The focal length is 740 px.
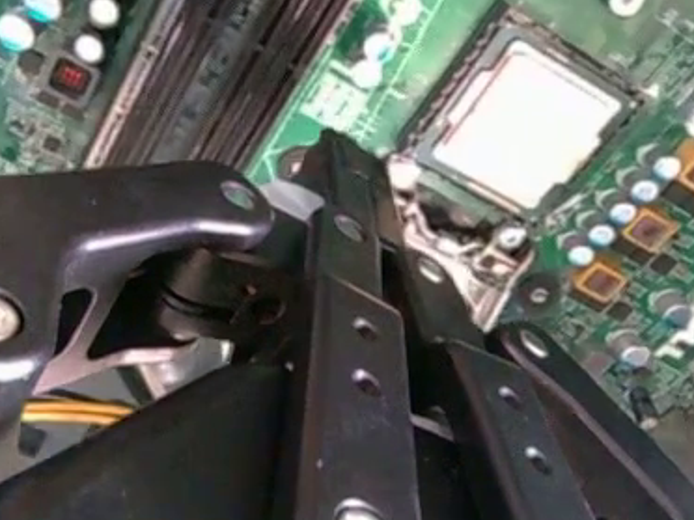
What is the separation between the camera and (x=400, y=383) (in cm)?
9.1

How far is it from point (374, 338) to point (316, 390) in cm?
1.8

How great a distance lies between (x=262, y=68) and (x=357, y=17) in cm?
2.4

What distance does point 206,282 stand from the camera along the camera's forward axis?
11.0 cm

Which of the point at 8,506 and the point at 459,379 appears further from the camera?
the point at 459,379

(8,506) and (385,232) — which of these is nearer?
(8,506)

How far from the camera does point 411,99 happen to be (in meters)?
0.175

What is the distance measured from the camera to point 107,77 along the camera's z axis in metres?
0.162

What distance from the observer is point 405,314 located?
0.119 meters

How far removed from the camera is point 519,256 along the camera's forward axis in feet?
0.649

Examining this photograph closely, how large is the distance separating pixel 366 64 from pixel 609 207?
0.235ft

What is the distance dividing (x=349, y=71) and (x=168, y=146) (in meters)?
0.046

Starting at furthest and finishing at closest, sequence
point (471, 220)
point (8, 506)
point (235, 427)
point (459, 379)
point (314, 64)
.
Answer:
point (471, 220) > point (314, 64) > point (459, 379) > point (235, 427) > point (8, 506)

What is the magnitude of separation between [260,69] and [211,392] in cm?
10.1

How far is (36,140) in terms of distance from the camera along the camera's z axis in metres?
0.176

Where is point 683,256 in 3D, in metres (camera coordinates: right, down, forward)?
(0.089, -0.001, 0.203)

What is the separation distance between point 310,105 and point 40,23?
0.209 feet

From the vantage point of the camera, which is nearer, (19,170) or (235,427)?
(235,427)

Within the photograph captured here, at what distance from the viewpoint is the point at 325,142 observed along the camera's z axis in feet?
0.526

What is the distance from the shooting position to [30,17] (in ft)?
0.503

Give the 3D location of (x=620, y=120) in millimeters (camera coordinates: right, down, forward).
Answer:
(63, -33, 175)

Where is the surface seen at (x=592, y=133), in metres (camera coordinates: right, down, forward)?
(0.056, -0.029, 0.175)

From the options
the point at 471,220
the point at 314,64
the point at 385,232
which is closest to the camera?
the point at 385,232
